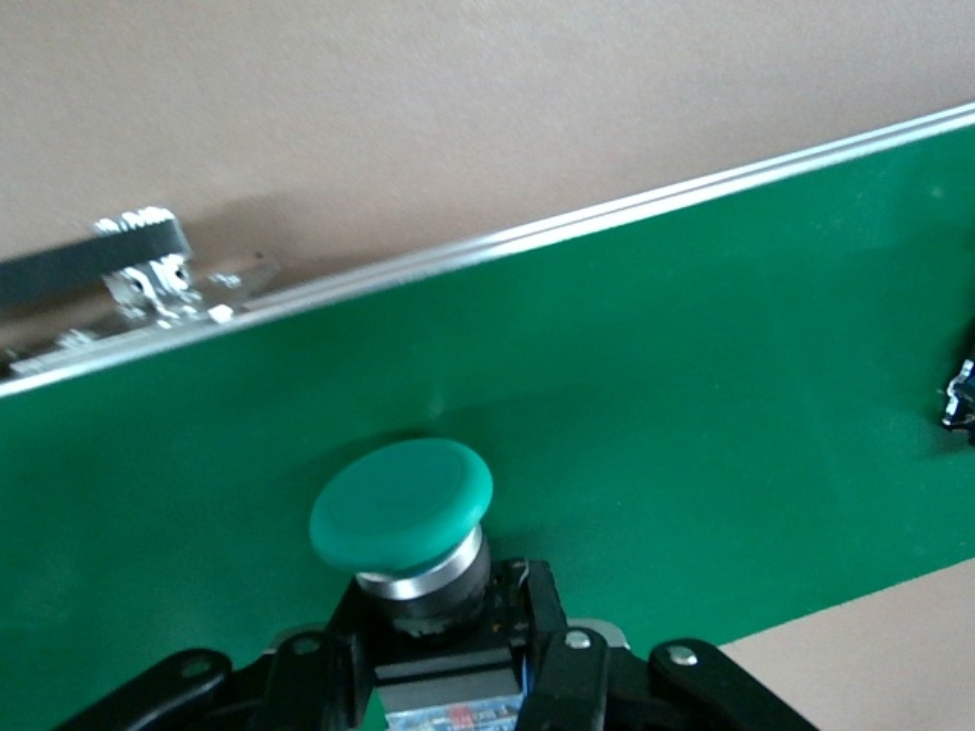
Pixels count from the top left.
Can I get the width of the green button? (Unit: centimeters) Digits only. 4.0
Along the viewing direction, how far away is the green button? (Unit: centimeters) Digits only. 12.7
